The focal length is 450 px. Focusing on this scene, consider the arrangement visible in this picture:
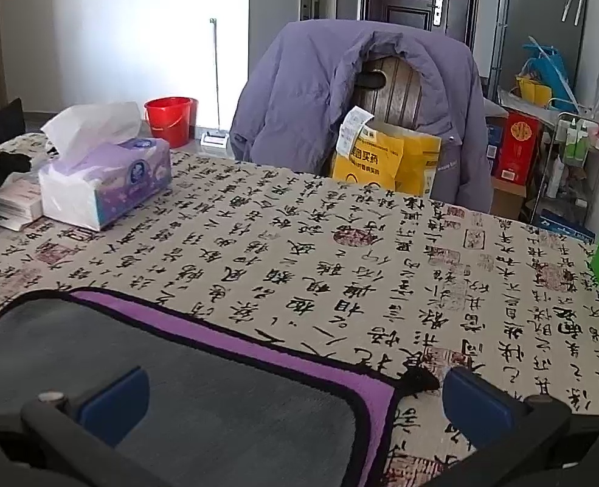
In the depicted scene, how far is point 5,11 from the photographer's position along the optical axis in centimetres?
315.1

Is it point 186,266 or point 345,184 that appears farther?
point 345,184

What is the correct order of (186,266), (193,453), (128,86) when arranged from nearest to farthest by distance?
(193,453), (186,266), (128,86)

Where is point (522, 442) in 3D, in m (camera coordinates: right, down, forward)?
(0.039, 0.034, 0.066)

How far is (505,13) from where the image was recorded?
2.317 metres

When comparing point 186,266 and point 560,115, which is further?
point 560,115

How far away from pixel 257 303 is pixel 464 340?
6.54 inches

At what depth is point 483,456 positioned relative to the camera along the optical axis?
6.3cm

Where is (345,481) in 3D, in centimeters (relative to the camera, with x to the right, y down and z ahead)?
(2.3, 12.1, 20.8)

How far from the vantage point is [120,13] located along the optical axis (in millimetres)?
2774

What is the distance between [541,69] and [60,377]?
2.496m

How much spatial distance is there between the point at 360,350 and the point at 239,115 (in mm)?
809

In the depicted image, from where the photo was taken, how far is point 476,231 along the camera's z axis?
1.574 feet

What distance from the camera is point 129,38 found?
2.850 meters

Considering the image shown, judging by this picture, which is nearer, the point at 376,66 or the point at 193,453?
the point at 193,453

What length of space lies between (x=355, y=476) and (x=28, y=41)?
4.325 m

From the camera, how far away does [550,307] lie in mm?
364

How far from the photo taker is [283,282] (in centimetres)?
38.6

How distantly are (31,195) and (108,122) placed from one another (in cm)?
13.0

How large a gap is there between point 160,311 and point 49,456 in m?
0.282

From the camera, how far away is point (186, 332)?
319 mm

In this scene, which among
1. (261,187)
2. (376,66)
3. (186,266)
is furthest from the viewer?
(376,66)

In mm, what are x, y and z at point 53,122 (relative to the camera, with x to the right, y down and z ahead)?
(-265, -133, 427)
